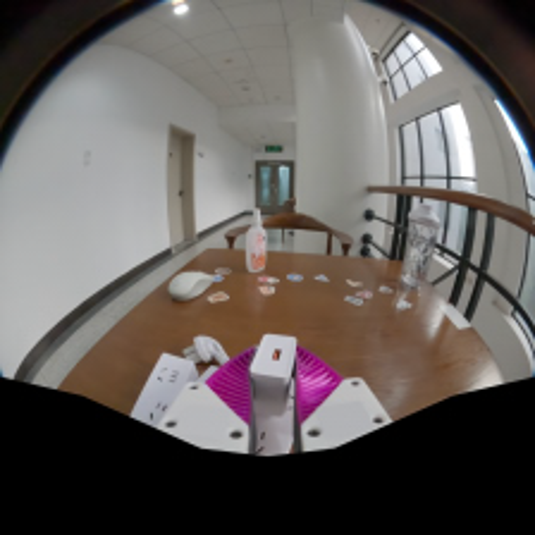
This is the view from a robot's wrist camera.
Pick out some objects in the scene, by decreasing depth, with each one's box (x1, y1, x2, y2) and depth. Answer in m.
wooden chair: [225, 213, 353, 256]; 1.202 m
clear plastic bottle: [246, 208, 268, 272]; 0.481 m
small sticker: [208, 291, 229, 303]; 0.395 m
white computer mouse: [167, 272, 215, 301]; 0.377 m
clear plastic bottle: [401, 203, 439, 289]; 0.369 m
small sticker: [396, 299, 411, 310]; 0.364 m
white card: [131, 353, 198, 428]; 0.174 m

